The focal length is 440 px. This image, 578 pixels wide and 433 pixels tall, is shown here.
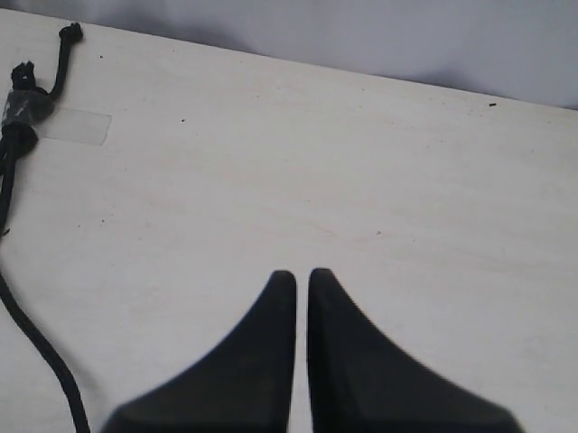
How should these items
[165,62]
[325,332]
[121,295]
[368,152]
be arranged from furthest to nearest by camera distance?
[165,62] → [368,152] → [121,295] → [325,332]

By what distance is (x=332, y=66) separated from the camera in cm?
43.2

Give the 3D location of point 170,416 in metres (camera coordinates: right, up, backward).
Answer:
(-0.014, -0.025, -0.052)

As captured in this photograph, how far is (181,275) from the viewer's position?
307mm

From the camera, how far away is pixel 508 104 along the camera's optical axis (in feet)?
1.40

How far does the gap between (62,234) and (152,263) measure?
6.6 centimetres

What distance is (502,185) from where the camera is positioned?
37.7 cm

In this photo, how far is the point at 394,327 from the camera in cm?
30.5

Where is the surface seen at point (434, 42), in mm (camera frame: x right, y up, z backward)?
(129, 137, -395)

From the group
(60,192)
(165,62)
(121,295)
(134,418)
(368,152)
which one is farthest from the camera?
(165,62)

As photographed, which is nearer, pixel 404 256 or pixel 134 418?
pixel 134 418

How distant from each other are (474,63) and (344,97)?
0.400 feet

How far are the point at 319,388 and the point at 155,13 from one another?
407mm

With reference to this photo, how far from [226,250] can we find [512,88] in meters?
0.31

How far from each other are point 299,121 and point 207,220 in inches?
4.88

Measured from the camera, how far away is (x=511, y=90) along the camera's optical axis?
43.0 centimetres

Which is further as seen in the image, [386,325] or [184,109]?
[184,109]

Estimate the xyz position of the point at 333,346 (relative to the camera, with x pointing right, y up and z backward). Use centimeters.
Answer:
(0.8, -2.6, -7.7)

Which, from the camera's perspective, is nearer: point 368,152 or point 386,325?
point 386,325

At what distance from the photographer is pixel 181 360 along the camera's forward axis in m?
0.28

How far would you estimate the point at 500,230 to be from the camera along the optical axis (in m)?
0.35

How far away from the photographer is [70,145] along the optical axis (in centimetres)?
35.0

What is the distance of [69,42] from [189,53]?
0.10 m
